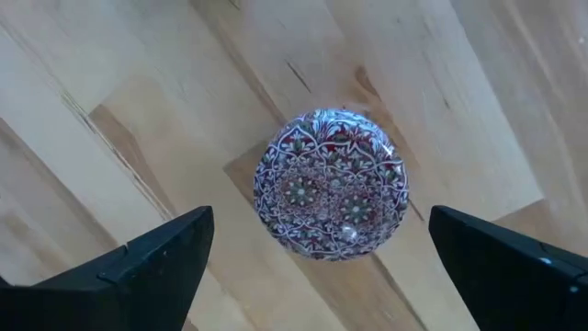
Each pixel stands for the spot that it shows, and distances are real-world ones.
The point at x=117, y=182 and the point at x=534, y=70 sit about 216 millimetres from each other.
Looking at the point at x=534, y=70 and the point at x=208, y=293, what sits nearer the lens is the point at x=534, y=70.
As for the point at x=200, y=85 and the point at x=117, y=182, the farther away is the point at x=117, y=182.
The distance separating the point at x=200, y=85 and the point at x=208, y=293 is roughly 129 millimetres.
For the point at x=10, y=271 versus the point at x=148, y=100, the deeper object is the point at x=10, y=271.
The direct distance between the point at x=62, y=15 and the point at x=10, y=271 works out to 178 millimetres.
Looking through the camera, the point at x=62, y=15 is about 141 millimetres away.
